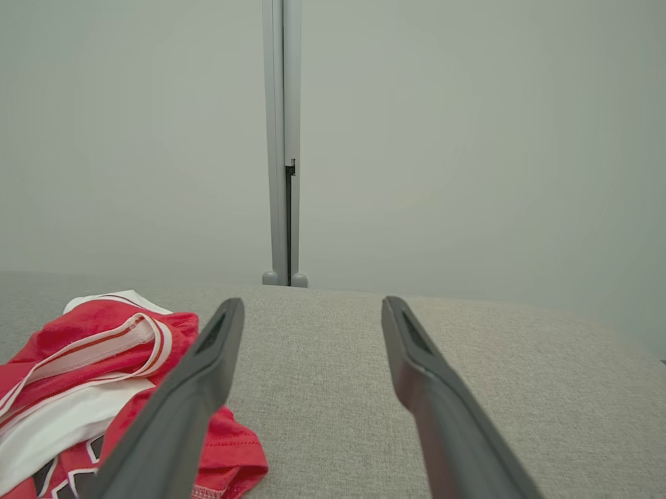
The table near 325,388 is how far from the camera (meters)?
0.281
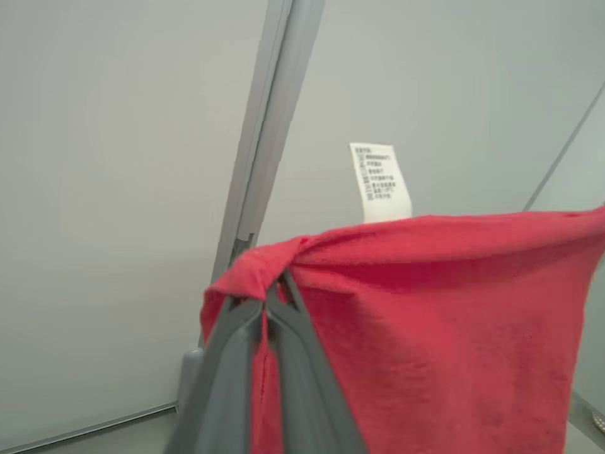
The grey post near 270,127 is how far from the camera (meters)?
0.447
